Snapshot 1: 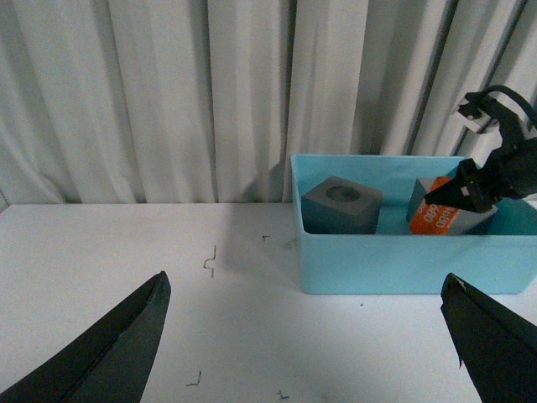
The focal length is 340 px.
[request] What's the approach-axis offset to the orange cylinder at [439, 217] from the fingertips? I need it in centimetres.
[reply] 31.0
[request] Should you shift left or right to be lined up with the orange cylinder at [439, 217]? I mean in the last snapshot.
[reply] right
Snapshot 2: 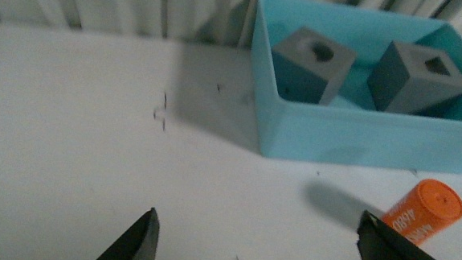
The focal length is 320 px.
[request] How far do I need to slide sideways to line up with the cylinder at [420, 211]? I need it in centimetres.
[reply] right: 17.6
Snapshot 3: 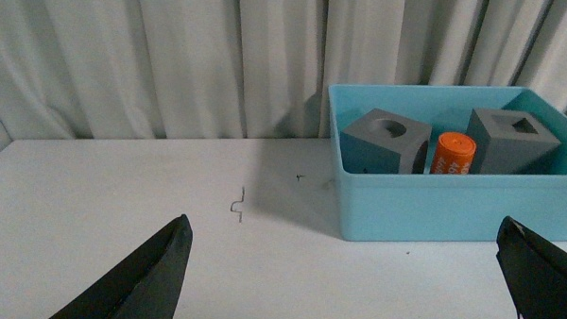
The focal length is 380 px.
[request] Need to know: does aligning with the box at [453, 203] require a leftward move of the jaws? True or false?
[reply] false
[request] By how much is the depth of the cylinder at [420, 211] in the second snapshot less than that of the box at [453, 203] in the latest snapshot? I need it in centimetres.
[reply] 10.9
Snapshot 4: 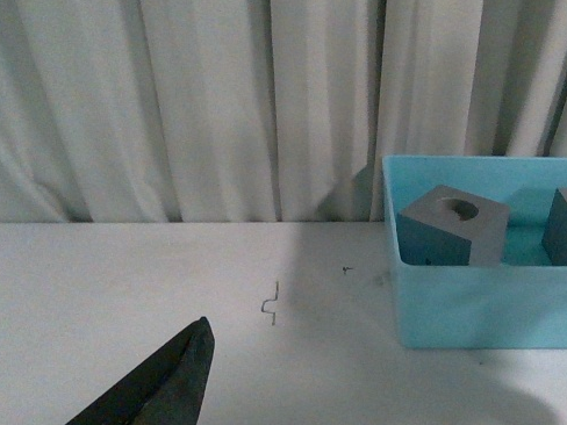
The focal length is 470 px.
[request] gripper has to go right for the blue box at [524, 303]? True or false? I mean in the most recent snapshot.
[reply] true
